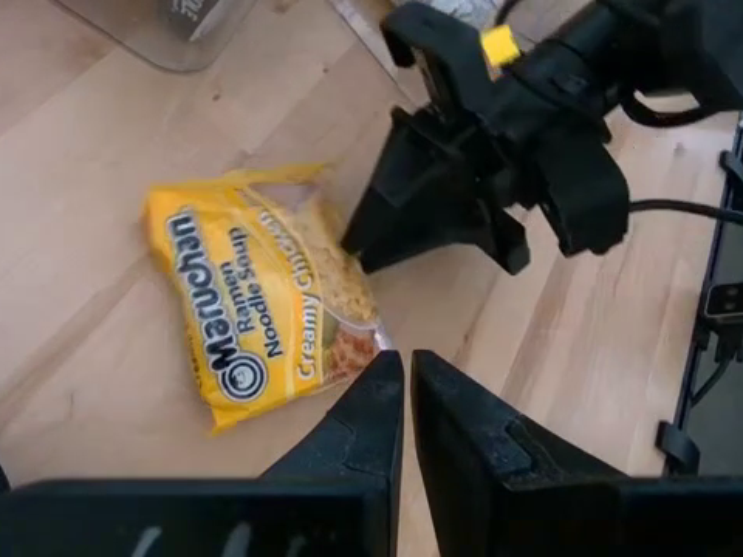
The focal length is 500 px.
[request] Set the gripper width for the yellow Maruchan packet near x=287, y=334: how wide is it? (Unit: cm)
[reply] About 9.4 centimetres
